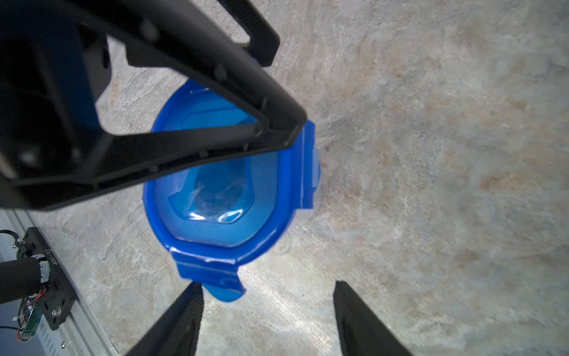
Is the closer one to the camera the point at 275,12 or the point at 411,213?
the point at 411,213

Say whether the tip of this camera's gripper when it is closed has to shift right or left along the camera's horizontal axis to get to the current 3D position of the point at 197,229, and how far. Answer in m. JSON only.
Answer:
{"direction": "left", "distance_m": 0.037}

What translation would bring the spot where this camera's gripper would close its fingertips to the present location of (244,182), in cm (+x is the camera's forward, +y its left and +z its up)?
(0.2, 1.4, 4.8)

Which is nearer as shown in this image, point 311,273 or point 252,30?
point 252,30

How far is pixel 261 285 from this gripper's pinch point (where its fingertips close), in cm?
14.7

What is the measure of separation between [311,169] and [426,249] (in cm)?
16.2

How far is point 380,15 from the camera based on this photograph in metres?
0.216

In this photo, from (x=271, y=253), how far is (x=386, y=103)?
194mm

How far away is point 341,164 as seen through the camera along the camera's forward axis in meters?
0.213

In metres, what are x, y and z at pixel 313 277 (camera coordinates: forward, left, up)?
(0.209, -0.043, -0.097)

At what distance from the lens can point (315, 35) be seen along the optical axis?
240 mm

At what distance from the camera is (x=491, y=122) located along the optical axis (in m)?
0.173

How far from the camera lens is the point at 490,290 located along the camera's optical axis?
0.162m

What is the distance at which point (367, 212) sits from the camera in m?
0.198

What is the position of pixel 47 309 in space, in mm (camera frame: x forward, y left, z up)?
(344, 388, -213)

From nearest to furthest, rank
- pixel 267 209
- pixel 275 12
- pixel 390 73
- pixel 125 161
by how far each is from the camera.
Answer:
pixel 125 161 < pixel 267 209 < pixel 390 73 < pixel 275 12

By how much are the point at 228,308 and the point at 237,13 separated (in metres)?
0.264

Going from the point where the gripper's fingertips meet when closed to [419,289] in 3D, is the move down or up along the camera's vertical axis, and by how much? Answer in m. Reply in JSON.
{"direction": "down", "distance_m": 0.042}

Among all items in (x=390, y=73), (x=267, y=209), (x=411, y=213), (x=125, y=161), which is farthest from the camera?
(x=390, y=73)

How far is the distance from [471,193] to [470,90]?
8.7 cm

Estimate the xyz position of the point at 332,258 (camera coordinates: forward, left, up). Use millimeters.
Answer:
(205, -62, -77)

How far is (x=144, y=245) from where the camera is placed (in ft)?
0.965

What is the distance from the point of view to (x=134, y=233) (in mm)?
304

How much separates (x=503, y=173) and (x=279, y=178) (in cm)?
20.7

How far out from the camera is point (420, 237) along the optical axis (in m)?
0.181

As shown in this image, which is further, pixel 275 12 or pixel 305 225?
pixel 275 12

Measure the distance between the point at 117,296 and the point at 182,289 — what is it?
0.418 feet
